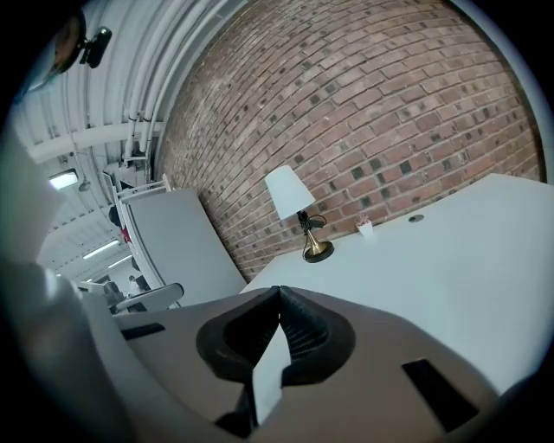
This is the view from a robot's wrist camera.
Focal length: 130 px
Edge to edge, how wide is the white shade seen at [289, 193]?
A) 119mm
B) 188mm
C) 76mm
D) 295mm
A
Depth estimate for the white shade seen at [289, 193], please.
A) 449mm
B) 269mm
A
